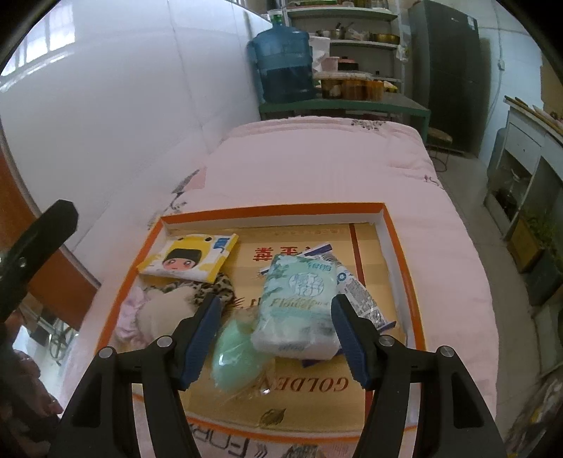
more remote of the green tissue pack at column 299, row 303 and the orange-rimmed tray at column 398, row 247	The orange-rimmed tray
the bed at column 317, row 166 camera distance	37.0 centimetres
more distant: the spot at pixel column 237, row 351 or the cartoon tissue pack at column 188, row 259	The cartoon tissue pack at column 188, row 259
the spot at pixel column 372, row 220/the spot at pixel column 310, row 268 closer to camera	The spot at pixel column 310, row 268
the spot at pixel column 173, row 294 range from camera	15.4 centimetres
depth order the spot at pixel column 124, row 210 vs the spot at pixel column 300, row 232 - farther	The spot at pixel column 124, row 210
